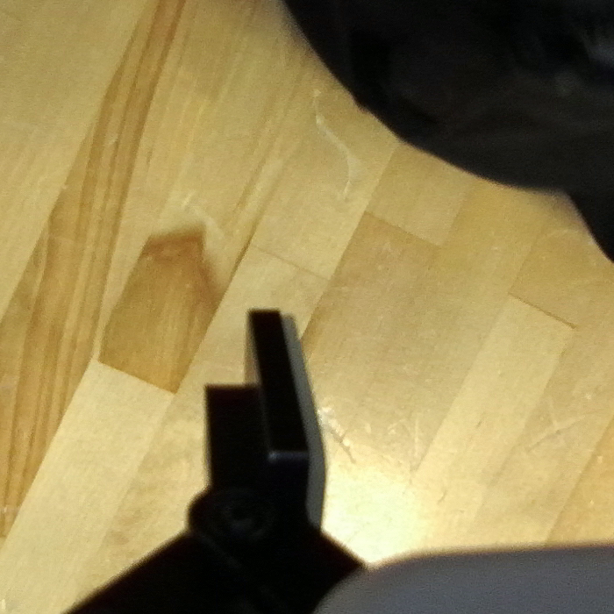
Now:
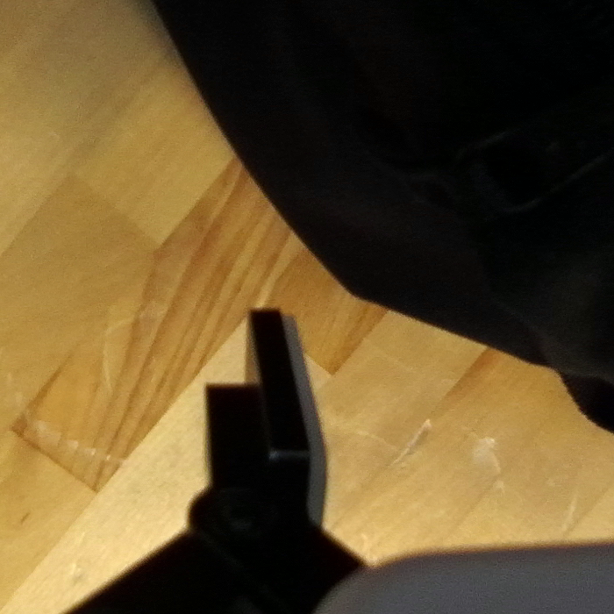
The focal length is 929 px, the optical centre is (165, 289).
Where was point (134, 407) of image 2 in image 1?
[16, 462]
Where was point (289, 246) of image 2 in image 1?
[106, 300]
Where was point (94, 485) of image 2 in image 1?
[1, 533]
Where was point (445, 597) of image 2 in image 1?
on the gripper
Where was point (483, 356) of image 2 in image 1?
hidden
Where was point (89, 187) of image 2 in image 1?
out of view
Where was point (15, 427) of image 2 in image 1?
out of view
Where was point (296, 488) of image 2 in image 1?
on the gripper
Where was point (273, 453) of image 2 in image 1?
on the gripper
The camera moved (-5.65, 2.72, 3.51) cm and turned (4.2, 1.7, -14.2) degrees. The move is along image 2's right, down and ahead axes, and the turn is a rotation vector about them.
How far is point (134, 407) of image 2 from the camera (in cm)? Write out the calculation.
Match in image 1: (16, 462)
Lens distortion: small
Corrected for the turn = (16, 462) rotated by (-4.2, -1.7, 14.2) degrees = (-62, 488)
Parallax in x = -62 - 134 = -196 px
Pixels from centre = -62 - 165 = -227 px
Depth = (focal length * move right - pixels from centre * move ahead) / parallax = (929 * (-5.65) - (-227) * 3.51) / (-196) = (-5248.85 - (-796.77)) / (-196) = -4452.08 / (-196) = 22.7 cm
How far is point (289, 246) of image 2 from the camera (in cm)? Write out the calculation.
Match in image 1: (106, 300)
Lens distortion: small
Corrected for the turn = (106, 300) rotated by (-4.2, -1.7, 14.2) degrees = (69, 349)
Parallax in x = 69 - 289 = -220 px
Pixels from centre = 69 - 165 = -96 px
Depth = (focal length * move right - pixels from centre * move ahead) / parallax = (929 * (-5.65) - (-96) * 3.51) / (-220) = (-5248.85 - (-336.96)) / (-220) = -4911.89 / (-220) = 22.3 cm
